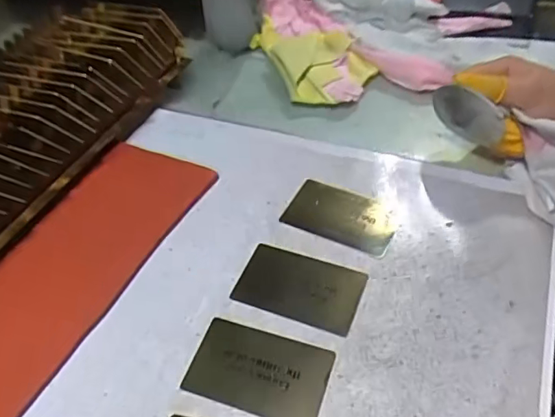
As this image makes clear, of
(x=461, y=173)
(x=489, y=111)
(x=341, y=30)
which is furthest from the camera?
(x=341, y=30)

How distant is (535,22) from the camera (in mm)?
568

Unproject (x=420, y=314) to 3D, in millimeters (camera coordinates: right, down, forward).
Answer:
(93, 69, 339)

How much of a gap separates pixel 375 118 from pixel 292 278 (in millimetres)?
196

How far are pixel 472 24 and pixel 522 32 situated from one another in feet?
0.169

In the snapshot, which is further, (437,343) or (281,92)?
(281,92)

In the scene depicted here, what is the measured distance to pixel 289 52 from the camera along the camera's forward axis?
1.933 feet

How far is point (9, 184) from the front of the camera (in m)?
0.361

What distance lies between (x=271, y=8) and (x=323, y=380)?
1.522 feet

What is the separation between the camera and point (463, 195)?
1.364 feet

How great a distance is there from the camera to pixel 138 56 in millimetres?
453

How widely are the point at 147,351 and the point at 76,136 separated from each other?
0.179 m

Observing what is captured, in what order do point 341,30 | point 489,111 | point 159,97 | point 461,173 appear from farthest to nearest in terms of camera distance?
point 341,30 → point 159,97 → point 461,173 → point 489,111

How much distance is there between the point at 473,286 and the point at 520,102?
0.485 ft

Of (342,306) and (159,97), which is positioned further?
(159,97)

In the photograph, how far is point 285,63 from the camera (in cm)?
58.4

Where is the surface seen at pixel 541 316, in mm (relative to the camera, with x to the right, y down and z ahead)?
(165, 68, 329)

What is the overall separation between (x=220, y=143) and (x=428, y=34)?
0.892ft

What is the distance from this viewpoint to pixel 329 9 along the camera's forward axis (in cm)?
60.3

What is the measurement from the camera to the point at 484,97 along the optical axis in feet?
1.282

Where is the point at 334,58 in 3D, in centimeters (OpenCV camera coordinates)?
(6.1, -16.3, 56.0)

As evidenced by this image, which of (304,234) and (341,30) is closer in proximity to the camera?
(304,234)

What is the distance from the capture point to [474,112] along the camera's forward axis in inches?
15.72
